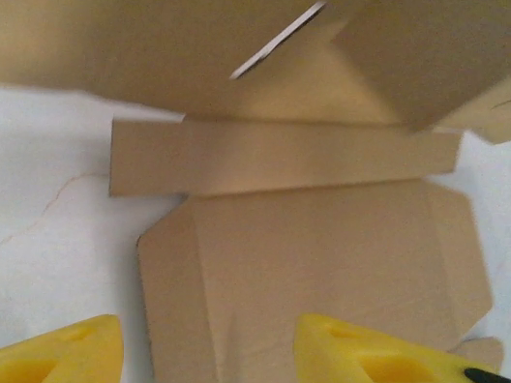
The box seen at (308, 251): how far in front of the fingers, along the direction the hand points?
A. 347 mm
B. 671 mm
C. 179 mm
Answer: C
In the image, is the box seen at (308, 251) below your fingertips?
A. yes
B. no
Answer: B
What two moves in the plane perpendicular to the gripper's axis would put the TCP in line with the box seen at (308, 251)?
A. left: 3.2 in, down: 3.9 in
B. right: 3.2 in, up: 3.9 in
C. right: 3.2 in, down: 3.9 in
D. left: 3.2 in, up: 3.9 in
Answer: C
